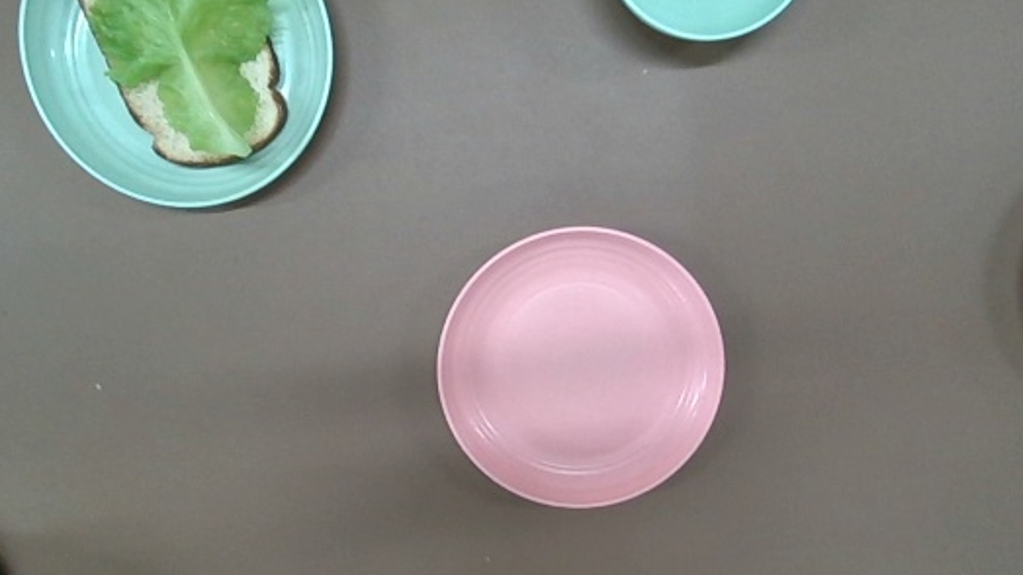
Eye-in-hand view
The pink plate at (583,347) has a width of 7.7 inches.
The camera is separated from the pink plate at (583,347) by 21.3 inches.
